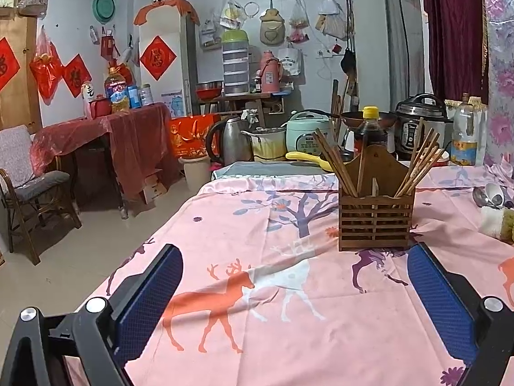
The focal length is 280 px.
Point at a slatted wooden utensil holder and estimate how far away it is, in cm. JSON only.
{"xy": [379, 220], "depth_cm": 51.2}
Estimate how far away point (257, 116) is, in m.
2.34
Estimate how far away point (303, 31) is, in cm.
250.0
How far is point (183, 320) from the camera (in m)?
0.36
